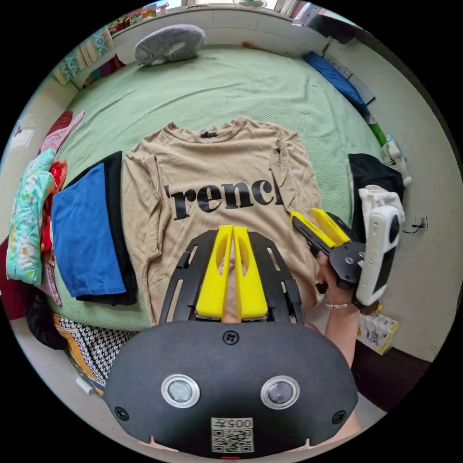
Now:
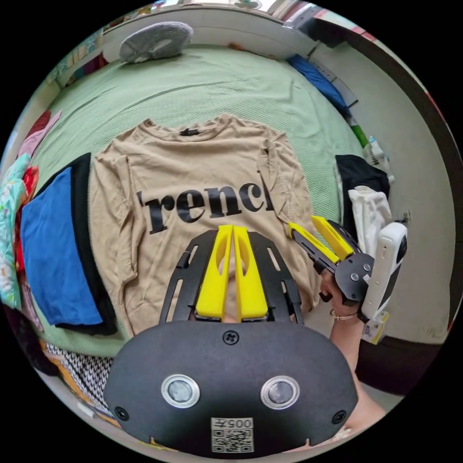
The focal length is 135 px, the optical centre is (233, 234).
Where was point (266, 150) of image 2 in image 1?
[278, 149]
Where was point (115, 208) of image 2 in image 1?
[146, 198]
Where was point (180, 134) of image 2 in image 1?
[201, 136]
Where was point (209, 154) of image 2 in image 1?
[226, 154]
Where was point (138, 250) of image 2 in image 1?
[163, 232]
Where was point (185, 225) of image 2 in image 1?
[204, 214]
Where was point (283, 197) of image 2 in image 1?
[292, 192]
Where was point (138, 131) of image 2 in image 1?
[164, 133]
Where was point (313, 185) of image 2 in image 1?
[323, 183]
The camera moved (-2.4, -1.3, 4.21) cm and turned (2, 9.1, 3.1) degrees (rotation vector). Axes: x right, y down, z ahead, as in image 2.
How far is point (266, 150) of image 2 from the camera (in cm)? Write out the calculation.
Same point in image 1: (278, 149)
Lens distortion: too large to triangulate
Estimated depth ≈ 29.6 cm
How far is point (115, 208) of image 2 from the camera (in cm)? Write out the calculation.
Same point in image 1: (146, 198)
Lens distortion: too large to triangulate
Estimated depth ≈ 20.6 cm
